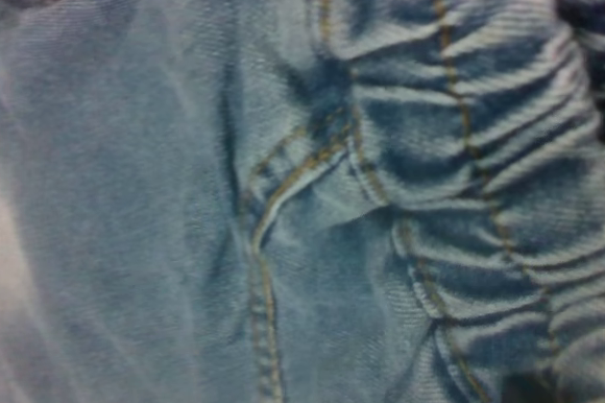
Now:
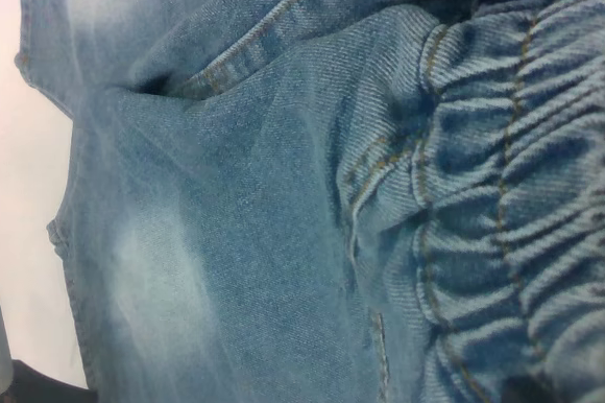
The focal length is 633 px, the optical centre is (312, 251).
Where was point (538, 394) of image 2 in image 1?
on the gripper
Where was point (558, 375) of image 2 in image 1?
moved
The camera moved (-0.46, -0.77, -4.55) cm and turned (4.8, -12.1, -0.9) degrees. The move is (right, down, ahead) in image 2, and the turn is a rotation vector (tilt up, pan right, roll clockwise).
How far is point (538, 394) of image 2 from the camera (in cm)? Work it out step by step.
In image 1: it moves with the camera, so can't triangulate
Estimated depth: about 11.3 cm
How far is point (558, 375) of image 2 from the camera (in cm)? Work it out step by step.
In image 1: it moved, so can't triangulate
Estimated depth: about 11.1 cm
